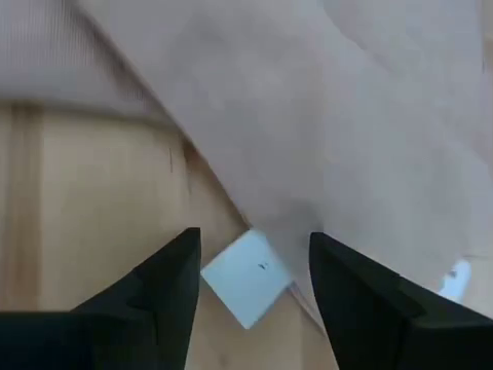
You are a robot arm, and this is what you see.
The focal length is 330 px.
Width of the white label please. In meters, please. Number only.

0.025

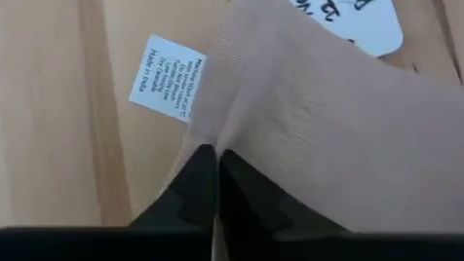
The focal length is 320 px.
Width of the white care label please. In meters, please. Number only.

0.021

